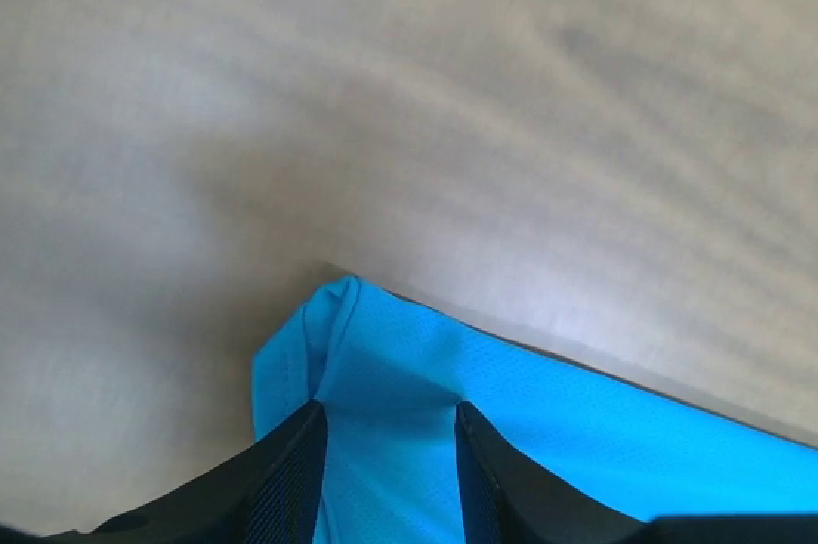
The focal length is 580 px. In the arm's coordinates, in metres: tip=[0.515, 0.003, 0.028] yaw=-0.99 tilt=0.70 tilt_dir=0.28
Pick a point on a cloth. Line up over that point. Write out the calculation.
Cloth: at (388, 364)
Where the gripper would land: (383, 409)
Offset right in the picture: about 0.000 m
Offset up in the picture: about 0.013 m
Picture right, in the arm's axes = (cos(yaw), sin(yaw)) = (cos(-0.99), sin(-0.99)) = (0.549, -0.836)
Picture up, in the arm's axes = (-sin(yaw), cos(yaw)) = (0.836, 0.549)
Move = offset right * picture right + offset up * picture up = 0.000 * (0.549, -0.836) + 0.013 * (0.836, 0.549) = (0.011, 0.007) m
Goal = tip + move = (0.515, 0.003) + (0.011, 0.007) = (0.526, 0.010) m
Length of the move = sqrt(0.011^2 + 0.007^2) = 0.013 m
Lined up already (within 0.02 m)? 0.013 < 0.02, so yes
